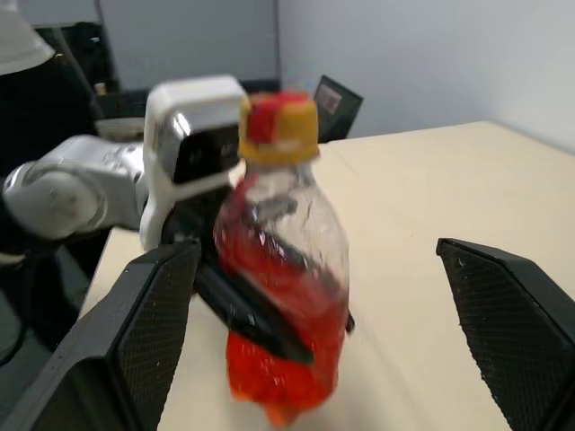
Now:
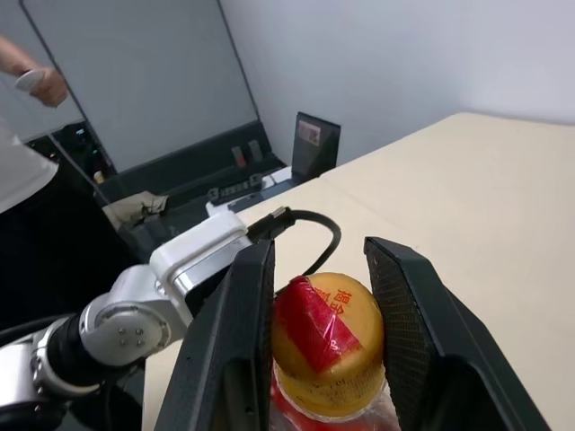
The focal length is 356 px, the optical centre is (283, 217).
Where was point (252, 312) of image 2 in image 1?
on the gripper
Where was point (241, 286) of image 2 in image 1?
on the gripper
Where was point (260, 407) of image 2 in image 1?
on the gripper
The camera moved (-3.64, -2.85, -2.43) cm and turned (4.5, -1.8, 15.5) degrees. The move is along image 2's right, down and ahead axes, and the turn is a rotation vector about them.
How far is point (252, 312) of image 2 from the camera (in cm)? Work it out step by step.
In image 1: it moves with the camera, so can't triangulate
Depth ~ 6.6 cm
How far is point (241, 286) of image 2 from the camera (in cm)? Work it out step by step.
In image 1: it moves with the camera, so can't triangulate
Depth ~ 7.2 cm
